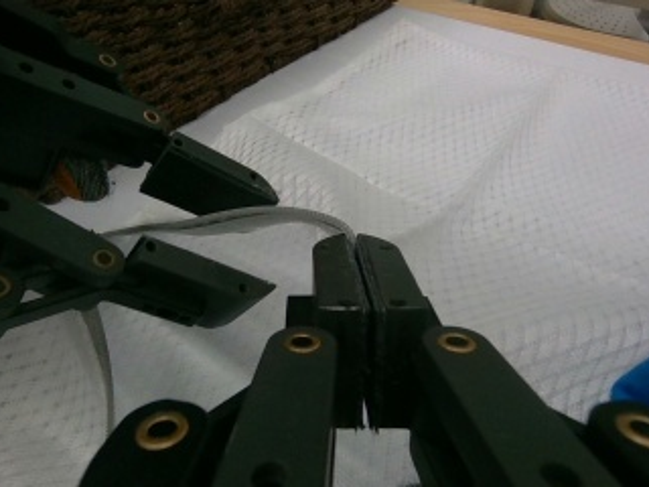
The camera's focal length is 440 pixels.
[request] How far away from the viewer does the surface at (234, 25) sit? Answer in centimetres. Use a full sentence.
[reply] The estimated depth of the surface at (234, 25) from the camera is 28.0cm.
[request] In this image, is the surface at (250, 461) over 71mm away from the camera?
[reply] no
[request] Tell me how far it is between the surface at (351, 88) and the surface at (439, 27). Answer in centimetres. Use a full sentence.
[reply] The surface at (439, 27) lies at a distance from the surface at (351, 88) of about 12.7cm.
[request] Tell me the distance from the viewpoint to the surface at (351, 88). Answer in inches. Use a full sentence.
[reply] From the lens, the surface at (351, 88) is about 12.1in away.
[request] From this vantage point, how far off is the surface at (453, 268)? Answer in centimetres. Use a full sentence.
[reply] The camera is separated from the surface at (453, 268) by 19.7cm.
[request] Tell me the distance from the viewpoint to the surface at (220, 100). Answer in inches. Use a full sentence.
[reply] Seen from the camera, the surface at (220, 100) lies at a depth of 11.7in.
